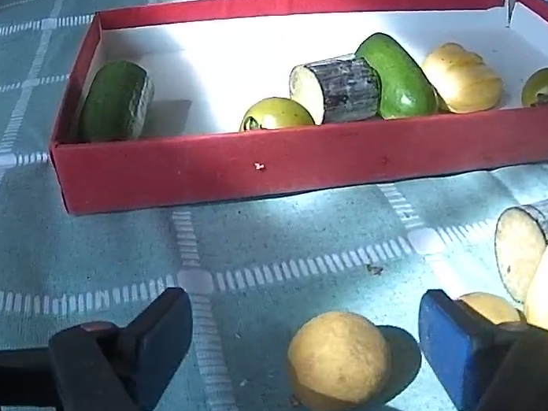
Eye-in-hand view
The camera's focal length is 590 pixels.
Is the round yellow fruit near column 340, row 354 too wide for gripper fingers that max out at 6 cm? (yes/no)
No
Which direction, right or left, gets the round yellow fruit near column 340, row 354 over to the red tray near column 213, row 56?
left
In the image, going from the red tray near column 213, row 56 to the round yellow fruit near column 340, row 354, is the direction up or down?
down
